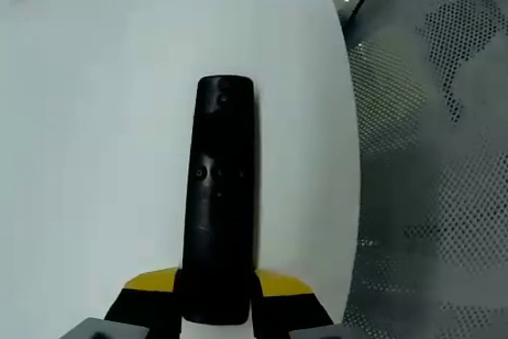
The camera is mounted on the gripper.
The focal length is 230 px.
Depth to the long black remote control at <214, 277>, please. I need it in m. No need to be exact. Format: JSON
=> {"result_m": 0.10}
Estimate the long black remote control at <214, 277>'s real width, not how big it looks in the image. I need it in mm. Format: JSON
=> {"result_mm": 35}
